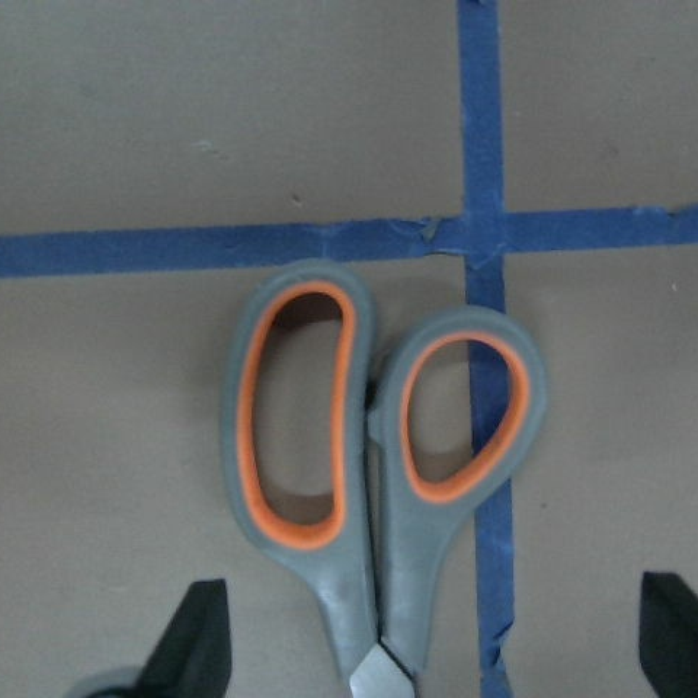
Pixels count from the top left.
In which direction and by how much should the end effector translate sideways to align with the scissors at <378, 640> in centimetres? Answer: 1.2 cm to the left
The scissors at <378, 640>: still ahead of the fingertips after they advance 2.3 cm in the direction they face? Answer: No
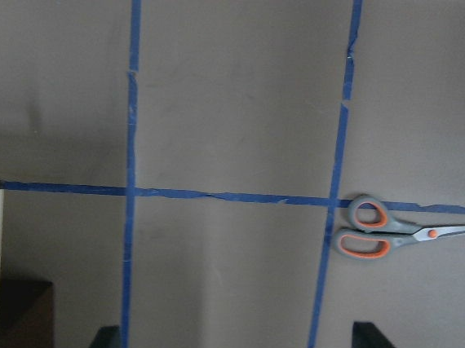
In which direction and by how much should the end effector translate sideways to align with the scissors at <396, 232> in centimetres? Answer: 21.7 cm to the right
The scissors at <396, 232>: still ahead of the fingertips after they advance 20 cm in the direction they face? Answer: Yes
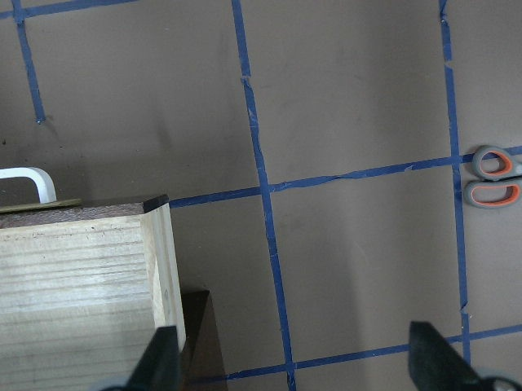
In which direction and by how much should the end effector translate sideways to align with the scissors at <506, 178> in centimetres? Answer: 29.4 cm to the right
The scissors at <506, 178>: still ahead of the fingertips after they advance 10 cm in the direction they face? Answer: Yes
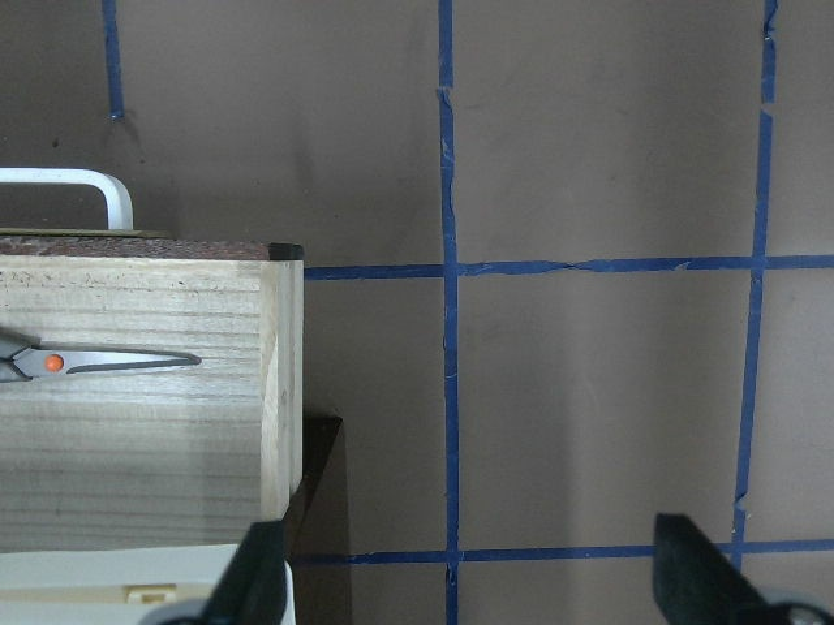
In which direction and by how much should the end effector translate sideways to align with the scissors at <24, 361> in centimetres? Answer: 24.1 cm to the left
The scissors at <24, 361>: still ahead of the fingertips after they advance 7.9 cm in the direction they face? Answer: Yes
